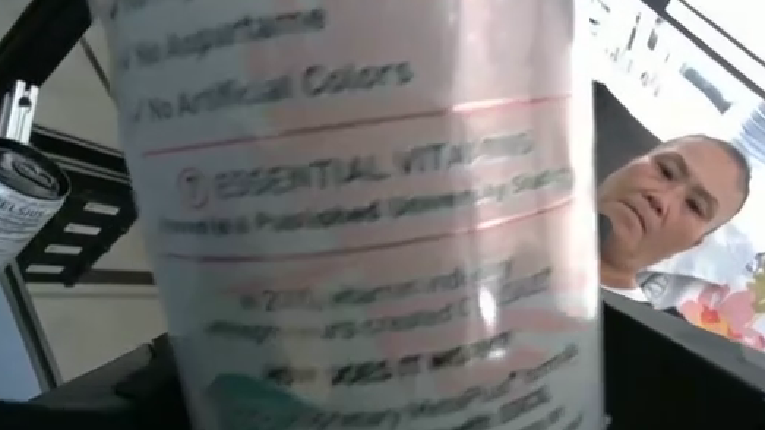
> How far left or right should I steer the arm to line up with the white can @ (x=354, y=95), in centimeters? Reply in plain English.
Lining my fingers up with the white can @ (x=354, y=95) takes a sideways move of 1.3 cm left.
